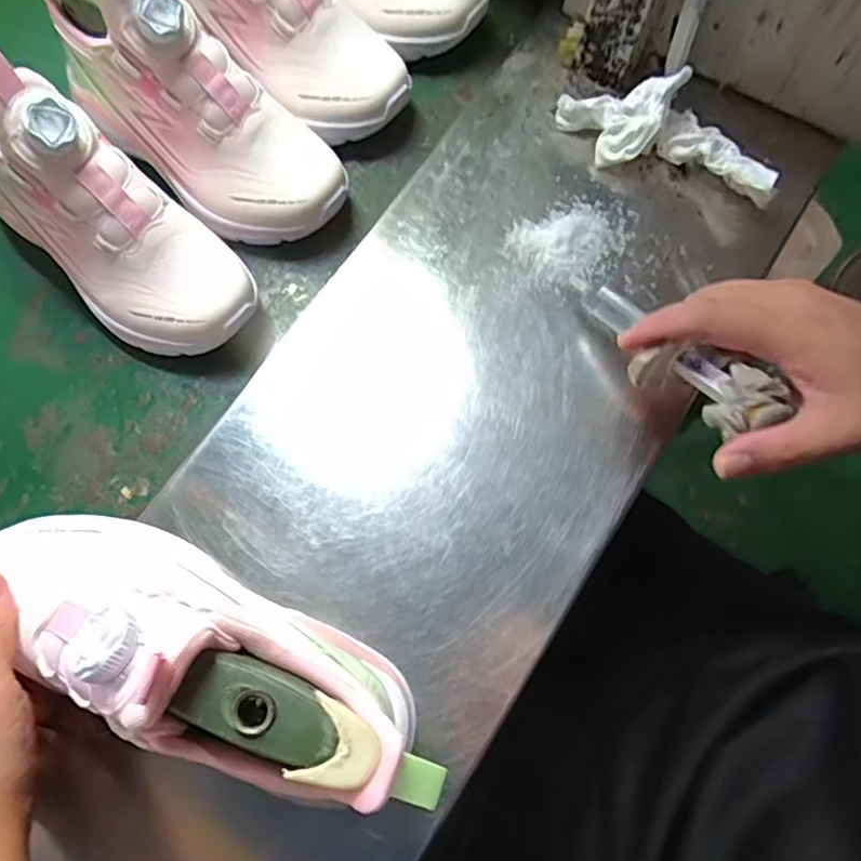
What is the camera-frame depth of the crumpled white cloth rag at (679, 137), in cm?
42.6
